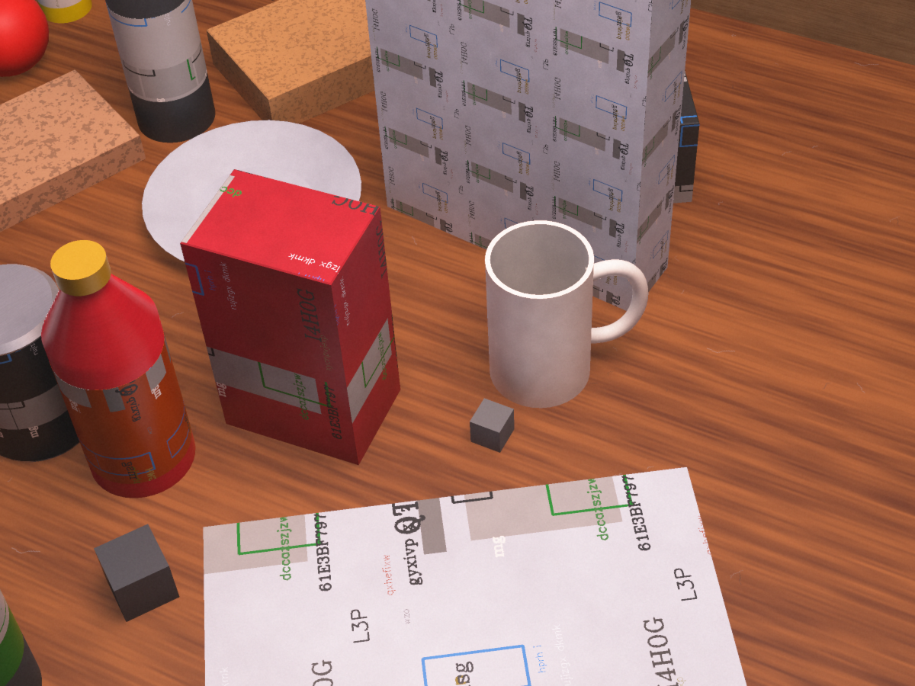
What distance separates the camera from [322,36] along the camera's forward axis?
117.5 centimetres

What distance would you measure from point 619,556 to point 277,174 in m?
0.41

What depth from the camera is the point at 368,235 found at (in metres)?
0.86

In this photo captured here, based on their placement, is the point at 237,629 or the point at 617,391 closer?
the point at 237,629

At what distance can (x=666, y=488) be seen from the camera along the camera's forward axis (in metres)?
0.93

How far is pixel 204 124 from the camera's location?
3.799ft

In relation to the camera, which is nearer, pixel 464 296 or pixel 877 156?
pixel 464 296

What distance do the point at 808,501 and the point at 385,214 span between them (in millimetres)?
368

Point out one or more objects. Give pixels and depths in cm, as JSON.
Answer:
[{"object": "box", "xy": [296, 312], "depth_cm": 85.4}, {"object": "block", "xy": [136, 572], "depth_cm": 86.3}]

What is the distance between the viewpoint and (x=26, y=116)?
114.4 centimetres

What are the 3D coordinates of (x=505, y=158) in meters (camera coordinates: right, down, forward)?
(0.031, -0.119, 0.988)

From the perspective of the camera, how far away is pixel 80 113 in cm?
114.3

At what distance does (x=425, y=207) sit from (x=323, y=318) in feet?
0.80

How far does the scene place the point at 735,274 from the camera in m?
1.04

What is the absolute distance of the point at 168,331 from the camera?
1.03 m

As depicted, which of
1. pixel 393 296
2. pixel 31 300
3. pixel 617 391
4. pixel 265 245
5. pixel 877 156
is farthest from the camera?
pixel 877 156

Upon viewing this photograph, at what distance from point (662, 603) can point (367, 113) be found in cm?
47.7

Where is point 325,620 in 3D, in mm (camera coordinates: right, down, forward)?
(-76, 160, 875)
